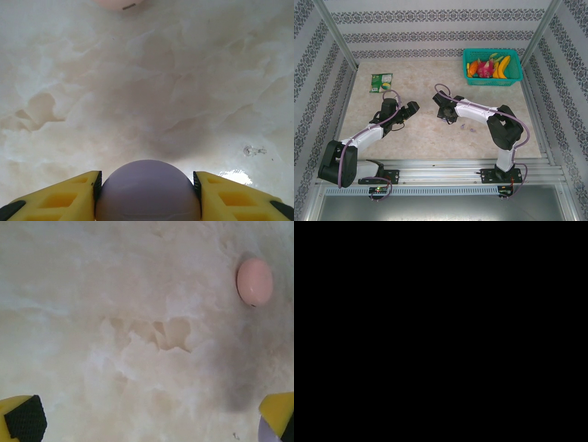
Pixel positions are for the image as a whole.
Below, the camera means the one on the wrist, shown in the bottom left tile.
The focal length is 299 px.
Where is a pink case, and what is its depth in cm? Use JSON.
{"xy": [253, 281], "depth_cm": 29.0}
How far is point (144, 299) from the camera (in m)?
0.212
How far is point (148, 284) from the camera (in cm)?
21.5
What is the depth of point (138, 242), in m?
0.211
